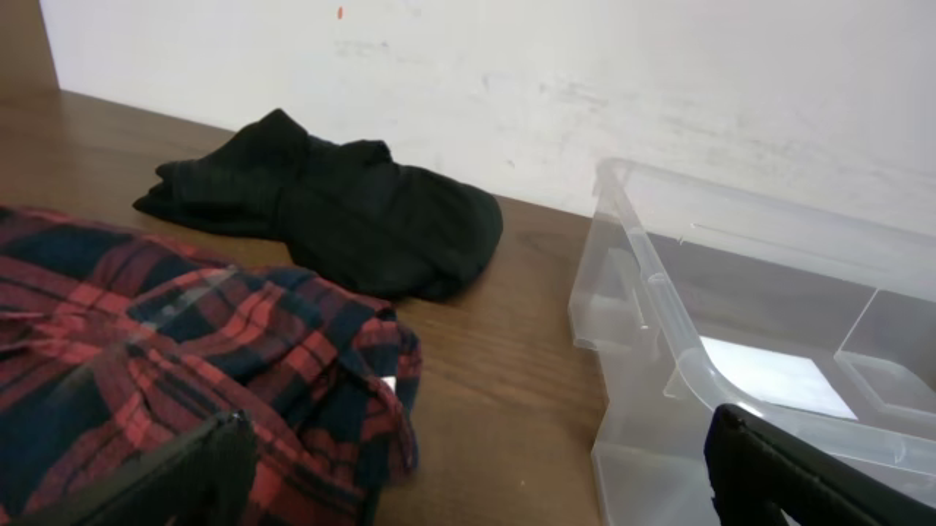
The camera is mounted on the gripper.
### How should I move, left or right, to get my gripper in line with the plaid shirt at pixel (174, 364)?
left

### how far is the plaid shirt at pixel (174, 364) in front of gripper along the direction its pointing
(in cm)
9.8 cm

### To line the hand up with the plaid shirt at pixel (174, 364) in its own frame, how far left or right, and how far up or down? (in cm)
left: 13.2 cm / down: 6.1 cm

